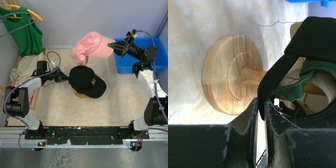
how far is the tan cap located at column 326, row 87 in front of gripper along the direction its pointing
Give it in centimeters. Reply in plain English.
0.7 cm in the pointing direction.
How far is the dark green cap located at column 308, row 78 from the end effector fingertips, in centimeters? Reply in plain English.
It measures 5.7 cm.
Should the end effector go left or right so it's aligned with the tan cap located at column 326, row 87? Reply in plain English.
From what I can see, right.
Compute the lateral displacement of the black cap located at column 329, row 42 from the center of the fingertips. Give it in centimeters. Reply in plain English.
Roughly 6.9 cm right for the black cap located at column 329, row 42.
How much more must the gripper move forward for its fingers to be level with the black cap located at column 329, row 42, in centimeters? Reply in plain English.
Something like 4.2 cm.
